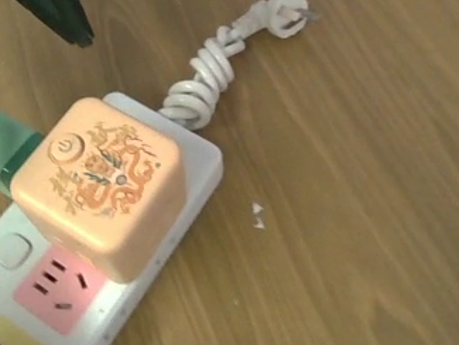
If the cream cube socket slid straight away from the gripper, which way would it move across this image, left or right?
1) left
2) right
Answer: 1) left
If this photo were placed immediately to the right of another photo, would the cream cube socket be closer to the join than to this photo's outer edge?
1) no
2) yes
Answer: 2) yes
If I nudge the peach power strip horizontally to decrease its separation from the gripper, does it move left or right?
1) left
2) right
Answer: 2) right
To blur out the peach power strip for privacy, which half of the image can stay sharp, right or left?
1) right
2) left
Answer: 1) right
